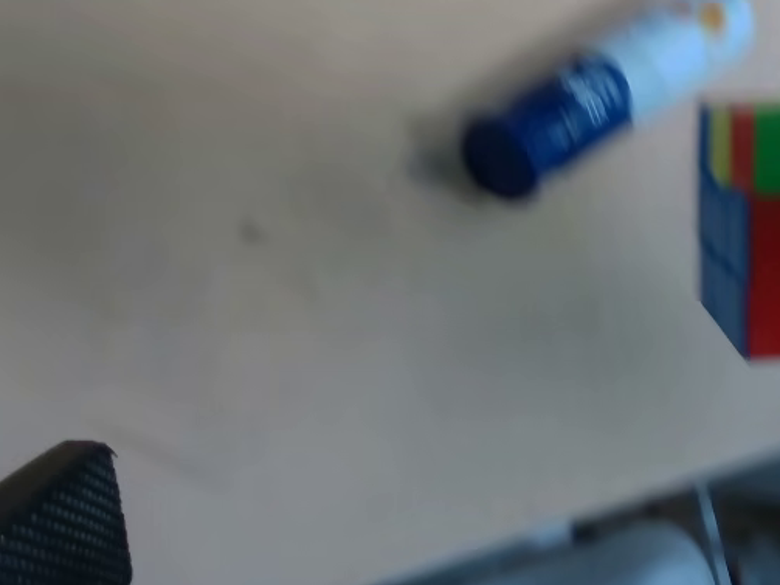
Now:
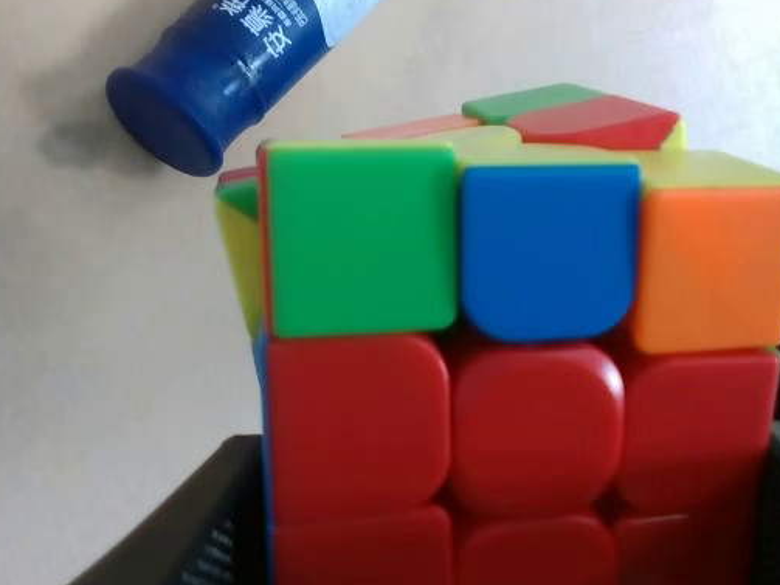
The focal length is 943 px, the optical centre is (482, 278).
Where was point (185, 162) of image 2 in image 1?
[512, 190]
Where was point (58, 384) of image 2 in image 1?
[383, 348]
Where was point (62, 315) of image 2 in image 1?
[397, 296]
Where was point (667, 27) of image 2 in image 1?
out of view
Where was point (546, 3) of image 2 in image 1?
out of view
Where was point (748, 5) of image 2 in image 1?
out of view
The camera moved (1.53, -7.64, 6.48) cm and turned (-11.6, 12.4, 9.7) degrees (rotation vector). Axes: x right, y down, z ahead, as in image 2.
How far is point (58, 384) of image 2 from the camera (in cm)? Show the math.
In image 1: (383, 348)
Lens distortion: small
Corrected for the turn = (383, 348) rotated by (11.6, -12.4, -9.7) degrees = (165, 190)
Disparity in y = 190 - 384 = -194 px
Pixels from centre = 190 - 278 = -88 px
Depth = (focal length · move down - pixels from centre · move ahead) / disparity = (943 · (-7.64) - (-88) · 6.48) / (-194) = (-7204.52 - (-570.24)) / (-194) = -6634.28 / (-194) = 34.2 cm
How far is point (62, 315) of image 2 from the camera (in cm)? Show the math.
In image 1: (397, 296)
Lens distortion: small
Corrected for the turn = (397, 296) rotated by (11.6, -12.4, -9.7) degrees = (169, 133)
Disparity in y = 133 - 315 = -182 px
Pixels from centre = 133 - 278 = -145 px
Depth = (focal length · move down - pixels from centre · move ahead) / disparity = (943 · (-7.64) - (-145) · 6.48) / (-182) = (-7204.52 - (-939.6)) / (-182) = -6264.92 / (-182) = 34.4 cm
